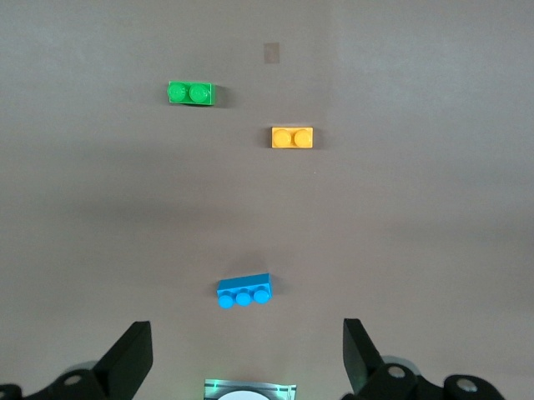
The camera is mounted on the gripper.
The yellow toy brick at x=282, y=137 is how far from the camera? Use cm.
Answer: about 49.2 cm
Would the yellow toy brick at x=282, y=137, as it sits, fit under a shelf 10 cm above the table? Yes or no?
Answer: yes
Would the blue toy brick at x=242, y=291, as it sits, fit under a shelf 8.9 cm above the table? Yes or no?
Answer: yes
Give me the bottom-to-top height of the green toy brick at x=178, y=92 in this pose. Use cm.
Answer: about 5.2 cm
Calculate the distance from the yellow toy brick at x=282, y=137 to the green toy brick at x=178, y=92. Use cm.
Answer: about 16.4 cm
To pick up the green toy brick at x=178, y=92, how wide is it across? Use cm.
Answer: about 3.1 cm
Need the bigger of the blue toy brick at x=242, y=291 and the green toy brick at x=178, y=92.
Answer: the blue toy brick
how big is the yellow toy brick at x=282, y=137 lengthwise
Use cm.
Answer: about 6.0 cm
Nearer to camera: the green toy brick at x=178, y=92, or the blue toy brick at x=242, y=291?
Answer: the green toy brick
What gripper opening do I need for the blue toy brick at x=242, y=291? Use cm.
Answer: about 5.2 cm
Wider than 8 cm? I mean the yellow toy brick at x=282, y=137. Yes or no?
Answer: no
